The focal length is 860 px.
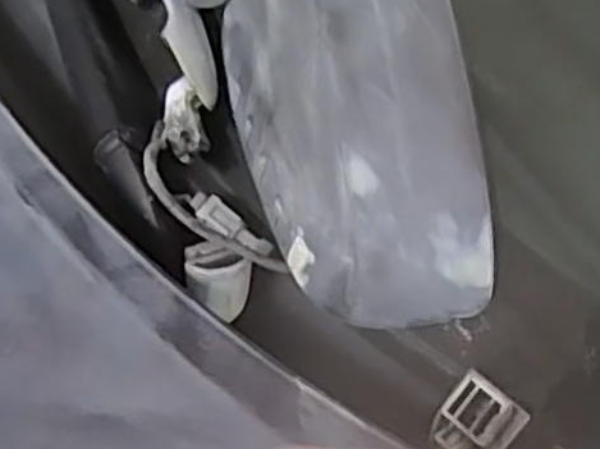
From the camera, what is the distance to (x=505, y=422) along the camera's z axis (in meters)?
0.397

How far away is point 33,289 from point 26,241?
0.088 feet

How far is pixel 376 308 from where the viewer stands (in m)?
0.416

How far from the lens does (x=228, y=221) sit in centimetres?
46.6

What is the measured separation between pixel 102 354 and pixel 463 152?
0.640ft

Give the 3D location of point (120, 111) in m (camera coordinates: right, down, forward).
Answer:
(-0.100, -0.063, 0.487)

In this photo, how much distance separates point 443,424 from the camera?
40.3 centimetres

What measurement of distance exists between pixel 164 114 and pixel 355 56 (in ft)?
0.420

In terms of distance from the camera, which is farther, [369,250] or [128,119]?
[128,119]

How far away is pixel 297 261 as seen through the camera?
1.418 feet

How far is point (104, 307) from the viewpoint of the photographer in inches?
16.54

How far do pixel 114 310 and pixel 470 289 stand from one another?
171mm

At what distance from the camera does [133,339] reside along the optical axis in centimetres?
40.9

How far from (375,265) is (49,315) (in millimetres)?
158

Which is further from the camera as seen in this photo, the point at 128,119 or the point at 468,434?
the point at 128,119

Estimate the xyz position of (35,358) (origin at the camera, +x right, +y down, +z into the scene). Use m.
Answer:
(-0.123, 0.062, 0.415)

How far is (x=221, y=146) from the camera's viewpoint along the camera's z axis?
50.3 centimetres

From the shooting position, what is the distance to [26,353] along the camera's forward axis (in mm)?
417

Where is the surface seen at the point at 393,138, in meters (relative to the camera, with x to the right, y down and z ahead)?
(0.044, -0.041, 0.406)

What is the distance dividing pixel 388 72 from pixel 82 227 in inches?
6.73

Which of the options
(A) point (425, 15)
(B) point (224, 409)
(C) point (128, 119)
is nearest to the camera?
(B) point (224, 409)

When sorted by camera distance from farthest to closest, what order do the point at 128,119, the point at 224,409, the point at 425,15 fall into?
the point at 128,119
the point at 425,15
the point at 224,409

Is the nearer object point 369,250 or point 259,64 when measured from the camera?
point 369,250
